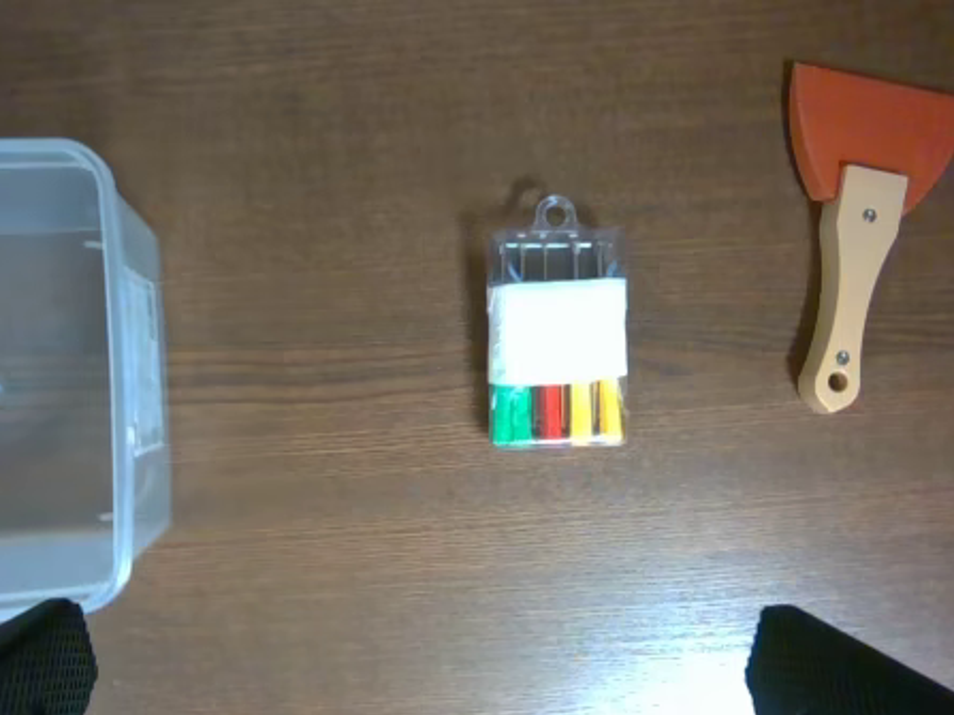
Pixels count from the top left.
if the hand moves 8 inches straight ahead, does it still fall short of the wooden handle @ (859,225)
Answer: Yes.
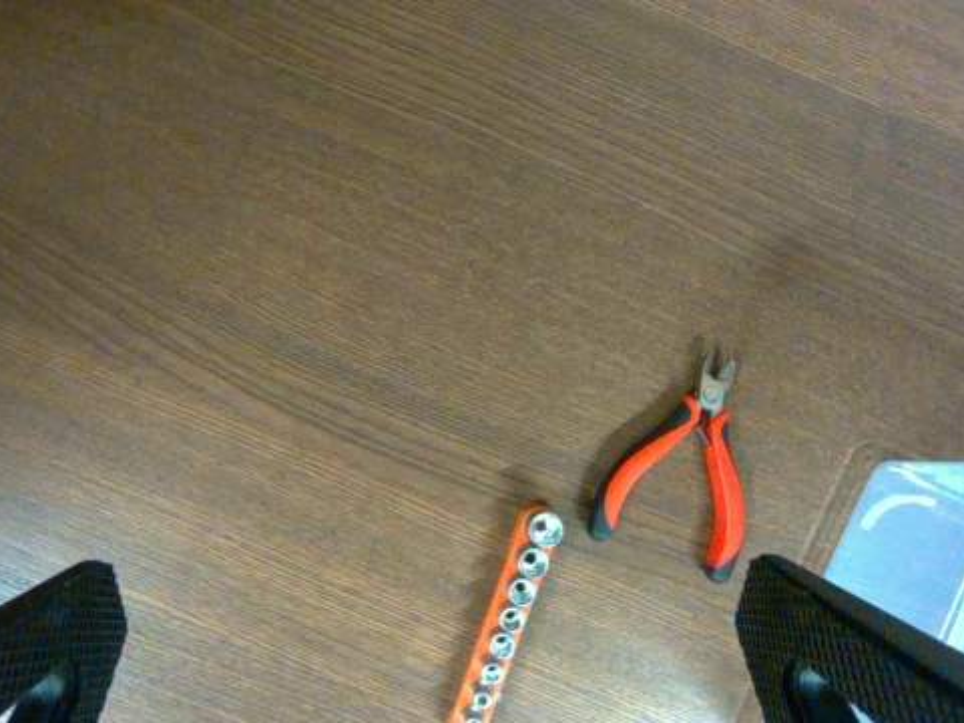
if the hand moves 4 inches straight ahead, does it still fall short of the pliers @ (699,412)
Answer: Yes.
